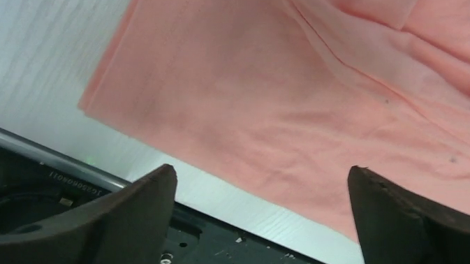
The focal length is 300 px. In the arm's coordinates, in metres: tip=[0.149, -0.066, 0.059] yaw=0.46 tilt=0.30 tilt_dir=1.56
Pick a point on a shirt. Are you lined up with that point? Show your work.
Shirt: pixel (290, 72)
Going straight down, the gripper lands at: (255, 118)
Offset right in the picture ~ 0.022 m
Offset up in the picture ~ 0.030 m
Picture right, in the arm's axes = (cos(yaw), sin(yaw)) = (cos(0.46), sin(0.46)) = (0.896, 0.444)
Picture up, in the arm's axes = (-sin(yaw), cos(yaw)) = (-0.444, 0.896)
Move = offset right * picture right + offset up * picture up = 0.022 * (0.896, 0.444) + 0.030 * (-0.444, 0.896) = (0.006, 0.037) m
New position = tip + move = (0.149, -0.066) + (0.006, 0.037) = (0.155, -0.029) m
Distance to move = sqrt(0.006**2 + 0.037**2) = 0.037 m
Lined up (within 0.02 m)? 0.037 >= 0.02, so no
